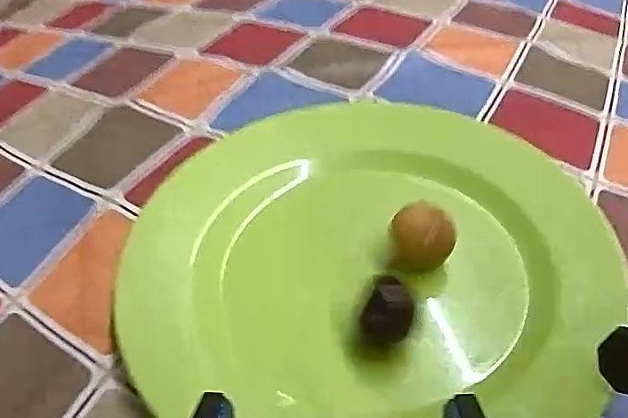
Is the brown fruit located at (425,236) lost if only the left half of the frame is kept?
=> yes
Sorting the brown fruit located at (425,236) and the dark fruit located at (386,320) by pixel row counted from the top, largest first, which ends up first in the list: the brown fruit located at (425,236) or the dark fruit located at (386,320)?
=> the dark fruit
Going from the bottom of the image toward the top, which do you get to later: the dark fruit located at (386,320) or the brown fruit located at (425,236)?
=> the brown fruit
